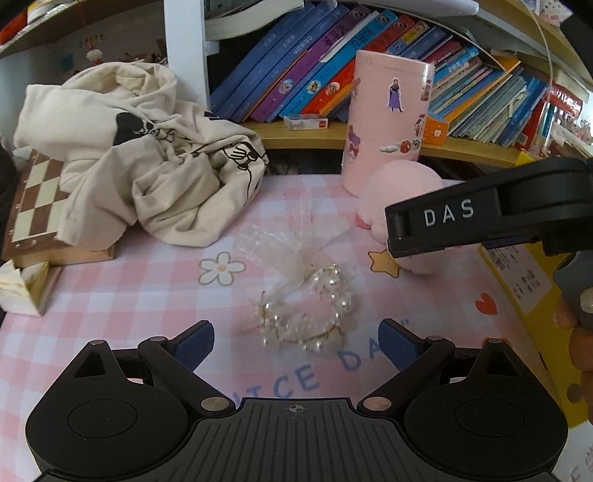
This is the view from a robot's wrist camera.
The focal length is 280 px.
<question>Out of the spot at x=433, y=333 and the spot at x=450, y=66, which one is the farther away?</question>
<answer>the spot at x=450, y=66</answer>
<question>Which is nearer in depth, the spot at x=253, y=357 or the spot at x=102, y=261?</question>
<answer>the spot at x=253, y=357</answer>
<question>What is the depth value of the spot at x=297, y=116? Report lengths in cm. Round it.</question>
<answer>approx. 36 cm</answer>
<question>How far is the spot at x=229, y=56 away from the spot at x=433, y=333? Report lengths in cm. Round it.</question>
<answer>approx. 41 cm</answer>
<question>Hey, which is nearer the camera, the spot at x=107, y=263 or the spot at x=229, y=56?</question>
<answer>the spot at x=107, y=263</answer>
<question>How far from the spot at x=102, y=261 is the spot at x=450, y=66? Report lengths in cm. Round it.</question>
<answer>approx. 54 cm</answer>
<question>Kindly provide the distance between the spot at x=297, y=116 and the spot at x=253, y=357. Report lengths in cm. Round it.</question>
<answer>approx. 33 cm</answer>
